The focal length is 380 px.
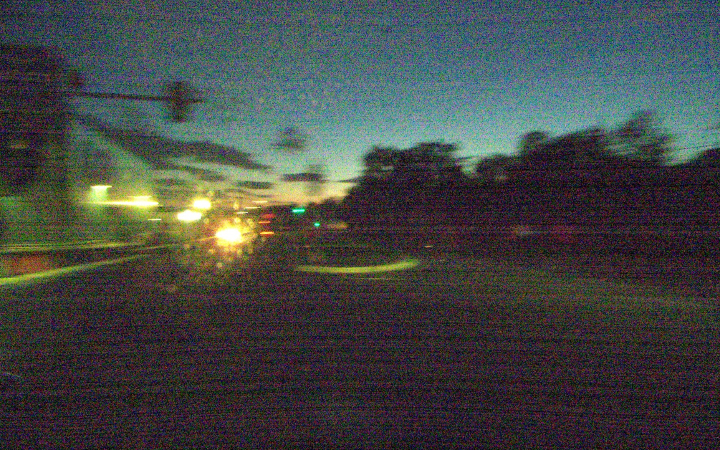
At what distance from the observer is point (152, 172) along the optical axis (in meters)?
67.7

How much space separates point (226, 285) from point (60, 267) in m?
8.15

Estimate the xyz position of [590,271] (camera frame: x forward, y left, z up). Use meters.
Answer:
(13.41, -8.21, -1.60)

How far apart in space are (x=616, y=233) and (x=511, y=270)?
35.8 feet

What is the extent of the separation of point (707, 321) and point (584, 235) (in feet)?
72.0

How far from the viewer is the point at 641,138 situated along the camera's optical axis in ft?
78.0

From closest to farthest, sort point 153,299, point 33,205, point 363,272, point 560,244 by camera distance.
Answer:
point 153,299 < point 363,272 < point 560,244 < point 33,205

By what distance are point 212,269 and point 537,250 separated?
63.0 ft

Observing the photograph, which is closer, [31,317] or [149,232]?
[31,317]

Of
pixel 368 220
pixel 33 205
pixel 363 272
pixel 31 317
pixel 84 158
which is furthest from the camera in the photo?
pixel 368 220

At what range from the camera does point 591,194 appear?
25357 mm

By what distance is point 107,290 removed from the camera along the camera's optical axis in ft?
30.2

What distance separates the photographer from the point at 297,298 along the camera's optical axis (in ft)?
25.3

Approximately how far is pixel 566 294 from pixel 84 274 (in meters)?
14.3

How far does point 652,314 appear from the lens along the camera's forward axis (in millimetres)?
6498

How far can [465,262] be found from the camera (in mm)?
15677

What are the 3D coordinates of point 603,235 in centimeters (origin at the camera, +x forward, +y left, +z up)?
(2436, -1578, -66)

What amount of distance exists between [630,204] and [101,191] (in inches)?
1785

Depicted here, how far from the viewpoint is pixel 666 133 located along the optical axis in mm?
23244

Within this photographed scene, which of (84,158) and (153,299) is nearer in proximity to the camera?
(153,299)

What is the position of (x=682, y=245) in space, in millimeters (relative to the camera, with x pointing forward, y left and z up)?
(16835, -14427, -892)

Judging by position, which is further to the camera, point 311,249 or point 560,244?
point 560,244

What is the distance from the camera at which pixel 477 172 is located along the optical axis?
67873mm
